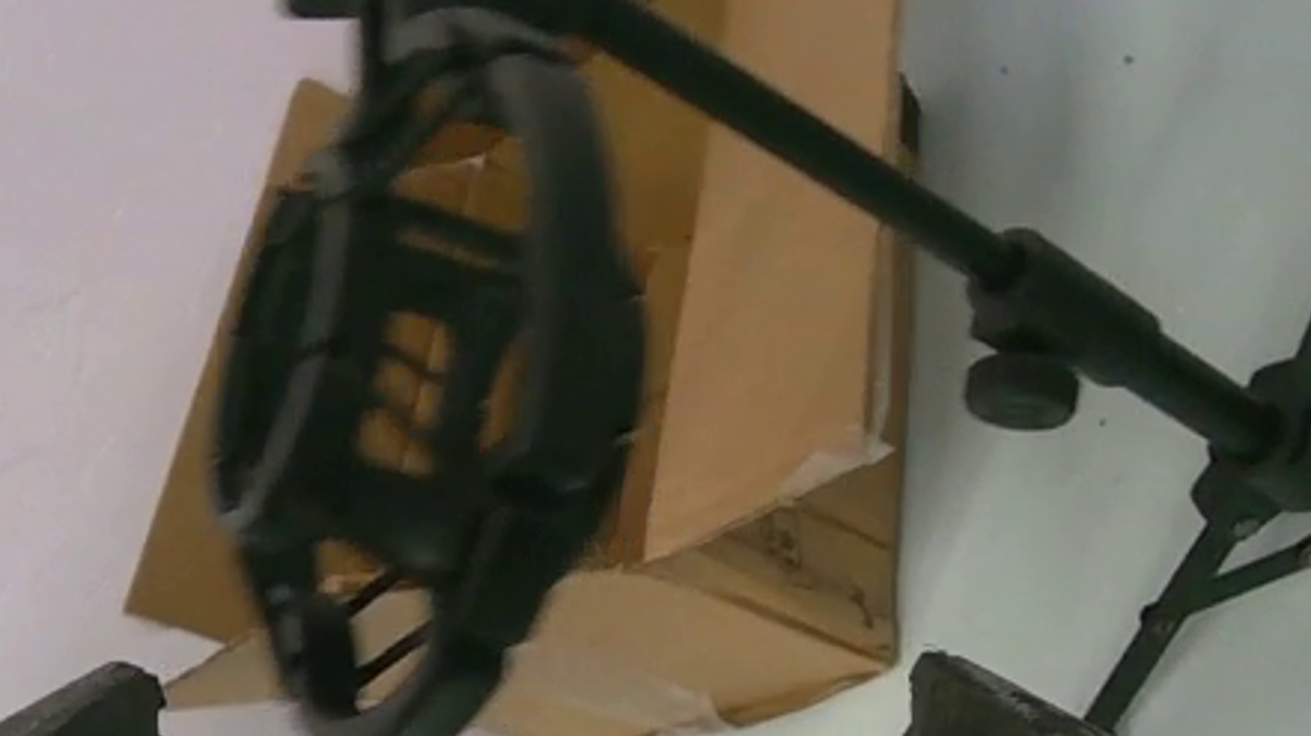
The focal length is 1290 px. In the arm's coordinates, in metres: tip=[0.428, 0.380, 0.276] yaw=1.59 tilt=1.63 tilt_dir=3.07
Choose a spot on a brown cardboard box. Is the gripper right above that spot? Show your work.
Brown cardboard box: pixel (716, 624)
Where the gripper would land: (533, 685)
Error right in the image ≈ -0.142 m (as if seen from straight overhead; perspective puts the point's pixel right of the landing spot)
Error up in the image ≈ 0.196 m
Image right, in the arm's axes = (cos(yaw), sin(yaw)) = (cos(1.59), sin(1.59)) = (-0.019, 1.000)
Image up, in the arm's axes = (-sin(yaw), cos(yaw)) = (-1.000, -0.019)
Move = error right · image right + error up · image up = -0.142 · (-0.019, 1.000) + 0.196 · (-1.000, -0.019) = (-0.193, -0.146) m
Target = tip + move = (0.428, 0.380) + (-0.193, -0.146) = (0.235, 0.234) m
Distance to move = √((-0.193)² + (-0.146)²) = 0.242 m
Lined up (within 0.02 m)? 0.242 ≥ 0.02, so no
